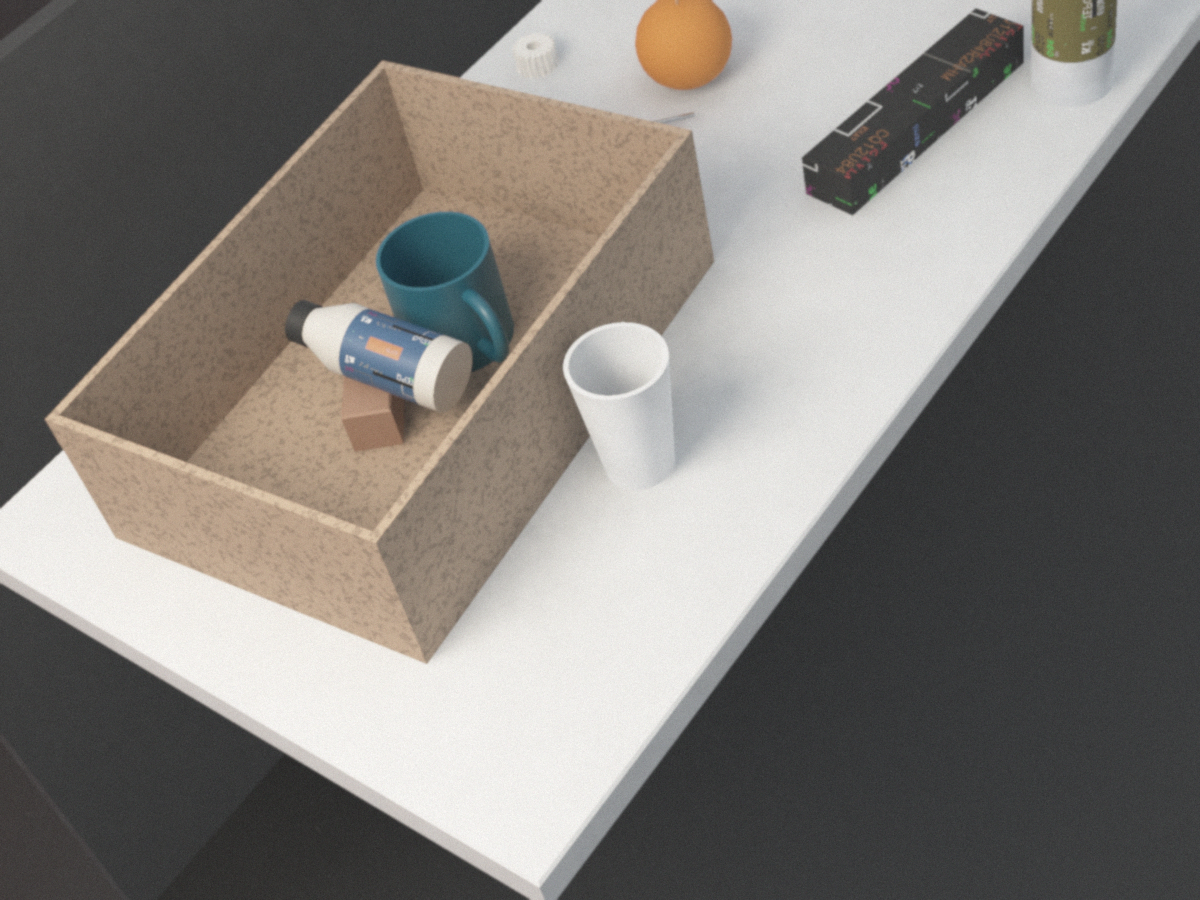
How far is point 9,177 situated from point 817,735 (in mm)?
962

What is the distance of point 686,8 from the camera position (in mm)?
1394

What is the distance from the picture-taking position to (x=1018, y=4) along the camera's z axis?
144.0 centimetres

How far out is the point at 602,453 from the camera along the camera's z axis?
1.15m

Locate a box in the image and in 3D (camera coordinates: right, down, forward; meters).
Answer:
(913,111), at (0.228, -0.246, 1.318)

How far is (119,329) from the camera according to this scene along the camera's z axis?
1.55 metres

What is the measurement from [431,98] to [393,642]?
0.43m

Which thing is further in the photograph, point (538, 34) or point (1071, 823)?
point (1071, 823)

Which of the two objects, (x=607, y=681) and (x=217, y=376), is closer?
(x=607, y=681)

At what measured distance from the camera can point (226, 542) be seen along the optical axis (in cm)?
113.0

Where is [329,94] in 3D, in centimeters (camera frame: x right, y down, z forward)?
(-24.7, -32.5, 165.7)

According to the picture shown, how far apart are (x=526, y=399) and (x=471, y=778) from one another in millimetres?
235

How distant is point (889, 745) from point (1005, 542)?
0.29 m

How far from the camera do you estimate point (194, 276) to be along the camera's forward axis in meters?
1.21

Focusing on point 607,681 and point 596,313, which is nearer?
point 607,681

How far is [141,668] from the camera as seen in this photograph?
1.72 meters

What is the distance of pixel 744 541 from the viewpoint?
112.8cm

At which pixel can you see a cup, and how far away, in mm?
(631, 417), 1109 mm

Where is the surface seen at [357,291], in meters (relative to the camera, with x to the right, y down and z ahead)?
(-0.180, -0.118, 1.344)
